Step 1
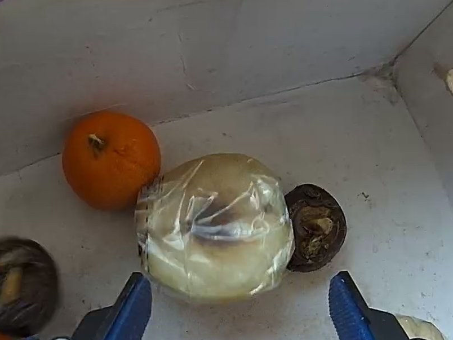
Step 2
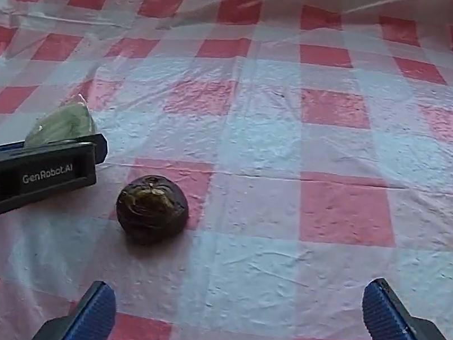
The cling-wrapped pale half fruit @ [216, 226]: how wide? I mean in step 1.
A gripper closing on the cling-wrapped pale half fruit @ [216, 226] needs an opening of about 60 mm.
